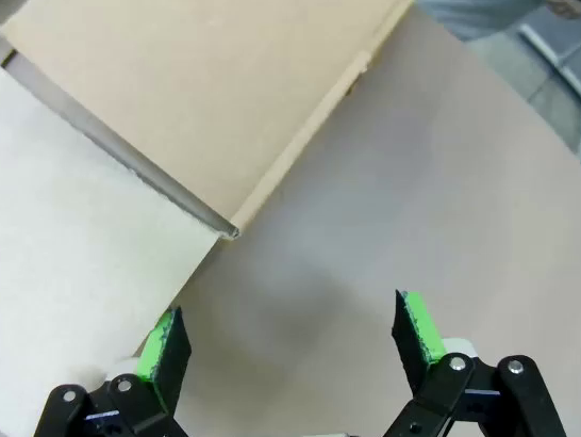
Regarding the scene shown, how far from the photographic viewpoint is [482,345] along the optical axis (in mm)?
269

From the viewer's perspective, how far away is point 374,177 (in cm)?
26.8

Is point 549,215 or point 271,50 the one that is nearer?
point 271,50

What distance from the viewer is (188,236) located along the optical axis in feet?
0.454

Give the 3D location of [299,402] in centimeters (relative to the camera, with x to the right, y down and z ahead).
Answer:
(0.7, 12.5, 24.4)

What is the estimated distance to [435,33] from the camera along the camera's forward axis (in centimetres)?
29.1

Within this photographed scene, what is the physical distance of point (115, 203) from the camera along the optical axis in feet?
0.446

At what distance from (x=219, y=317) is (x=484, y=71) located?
0.965ft

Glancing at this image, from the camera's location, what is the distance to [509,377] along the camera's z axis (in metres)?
0.086

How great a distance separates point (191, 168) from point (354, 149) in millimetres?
159

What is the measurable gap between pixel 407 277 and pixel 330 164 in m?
0.096

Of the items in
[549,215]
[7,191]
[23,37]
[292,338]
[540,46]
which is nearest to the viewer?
[23,37]

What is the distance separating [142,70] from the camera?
125 millimetres

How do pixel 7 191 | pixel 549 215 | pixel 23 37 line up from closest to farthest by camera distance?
pixel 23 37 < pixel 7 191 < pixel 549 215

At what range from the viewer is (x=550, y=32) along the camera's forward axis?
1.344m

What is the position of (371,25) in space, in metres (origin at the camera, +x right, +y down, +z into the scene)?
(0.038, -0.088, 0.161)

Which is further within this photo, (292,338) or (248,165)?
(292,338)

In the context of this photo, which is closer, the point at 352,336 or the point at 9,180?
the point at 9,180

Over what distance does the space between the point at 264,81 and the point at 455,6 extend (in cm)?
80.6

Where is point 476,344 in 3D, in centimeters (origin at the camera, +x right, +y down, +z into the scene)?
(14.5, 9.8, 26.8)

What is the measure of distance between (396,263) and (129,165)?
19.2 cm

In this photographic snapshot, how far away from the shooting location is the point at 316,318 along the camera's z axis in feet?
0.825

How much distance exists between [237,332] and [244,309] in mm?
15
